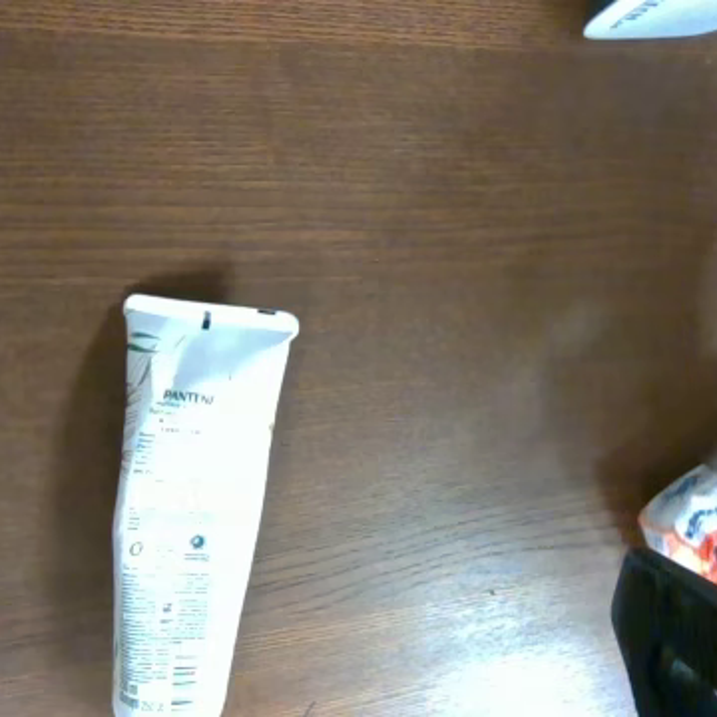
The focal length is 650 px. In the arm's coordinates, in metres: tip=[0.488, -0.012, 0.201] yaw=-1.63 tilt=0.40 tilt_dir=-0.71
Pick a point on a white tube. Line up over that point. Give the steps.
White tube: at (208, 349)
Spot straight below the gripper: (188, 383)
Offset right in the image ≈ 0.008 m
Offset up in the image ≈ 0.014 m
Image right, in the arm's axes = (cos(yaw), sin(yaw)) = (cos(-1.63), sin(-1.63)) = (-0.059, -0.998)
Image up, in the arm's axes = (-sin(yaw), cos(yaw)) = (0.998, -0.059)
Move = offset right × image right + offset up × image up = 0.008 × (-0.059, -0.998) + 0.014 × (0.998, -0.059) = (0.013, -0.009) m
New position = tip + move = (0.488, -0.012) + (0.013, -0.009) = (0.501, -0.021) m
Length of the move = √(0.013² + (-0.009)²) = 0.016 m
Lined up before the move (within 0.02 m)? 0.016 < 0.02, so yes
